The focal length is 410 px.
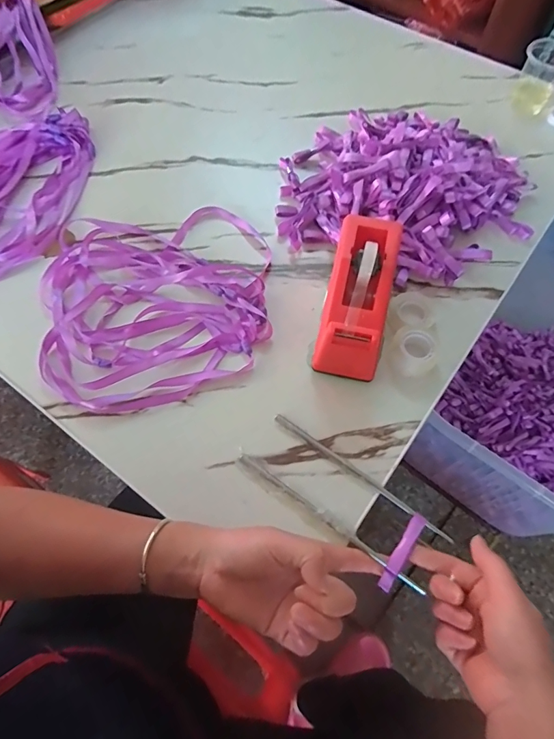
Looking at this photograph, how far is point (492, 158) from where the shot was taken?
0.553 m

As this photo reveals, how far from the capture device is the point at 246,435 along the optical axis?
1.253ft

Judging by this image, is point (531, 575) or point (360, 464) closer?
point (360, 464)

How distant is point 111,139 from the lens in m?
0.583

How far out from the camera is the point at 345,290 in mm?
388

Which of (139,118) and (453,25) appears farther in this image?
(453,25)

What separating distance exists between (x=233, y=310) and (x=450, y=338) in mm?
226

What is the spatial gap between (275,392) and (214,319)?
4.22 inches

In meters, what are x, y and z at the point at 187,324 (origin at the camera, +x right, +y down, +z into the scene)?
(-0.094, -0.047, 0.439)

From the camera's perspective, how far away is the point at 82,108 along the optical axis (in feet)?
1.983

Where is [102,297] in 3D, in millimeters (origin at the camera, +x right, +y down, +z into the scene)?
(-187, -76, 448)

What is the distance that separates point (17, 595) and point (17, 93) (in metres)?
0.667

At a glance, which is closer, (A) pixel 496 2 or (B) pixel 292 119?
(B) pixel 292 119

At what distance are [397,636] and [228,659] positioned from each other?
39.3 centimetres

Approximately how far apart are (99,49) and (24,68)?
4.70 inches

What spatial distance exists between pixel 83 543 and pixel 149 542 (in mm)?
45

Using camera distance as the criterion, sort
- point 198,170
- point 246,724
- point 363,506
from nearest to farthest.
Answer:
point 363,506 < point 246,724 < point 198,170

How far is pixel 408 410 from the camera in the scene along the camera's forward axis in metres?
0.398

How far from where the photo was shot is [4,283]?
464 millimetres

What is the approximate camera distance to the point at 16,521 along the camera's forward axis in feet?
0.949

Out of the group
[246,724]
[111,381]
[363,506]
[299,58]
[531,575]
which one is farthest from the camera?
[531,575]

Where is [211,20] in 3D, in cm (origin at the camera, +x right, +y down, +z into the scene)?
(-11.2, -59.3, 73.0)

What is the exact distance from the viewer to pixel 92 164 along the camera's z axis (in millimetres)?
554
